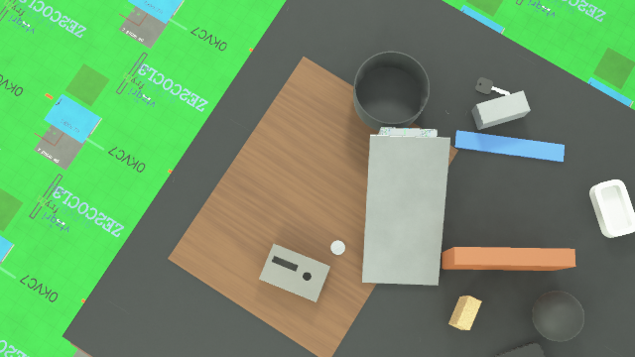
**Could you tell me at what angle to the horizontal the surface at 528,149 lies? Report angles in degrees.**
0

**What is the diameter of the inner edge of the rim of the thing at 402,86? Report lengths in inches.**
4

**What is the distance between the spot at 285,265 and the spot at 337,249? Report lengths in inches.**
3

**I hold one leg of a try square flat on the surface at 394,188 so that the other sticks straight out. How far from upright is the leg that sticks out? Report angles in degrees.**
25

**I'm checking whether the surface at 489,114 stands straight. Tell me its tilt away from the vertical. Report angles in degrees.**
90

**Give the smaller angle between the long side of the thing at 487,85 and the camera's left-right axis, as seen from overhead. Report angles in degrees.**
20

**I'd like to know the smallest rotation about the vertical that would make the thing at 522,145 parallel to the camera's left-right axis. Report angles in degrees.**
8

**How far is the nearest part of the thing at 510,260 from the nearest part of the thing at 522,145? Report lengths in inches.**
5

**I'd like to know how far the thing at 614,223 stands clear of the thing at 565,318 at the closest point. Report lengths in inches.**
4

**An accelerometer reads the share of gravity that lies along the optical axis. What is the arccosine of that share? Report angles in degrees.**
11

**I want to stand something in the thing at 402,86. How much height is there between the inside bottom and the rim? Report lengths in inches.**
2

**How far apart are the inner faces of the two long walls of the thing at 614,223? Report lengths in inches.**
1

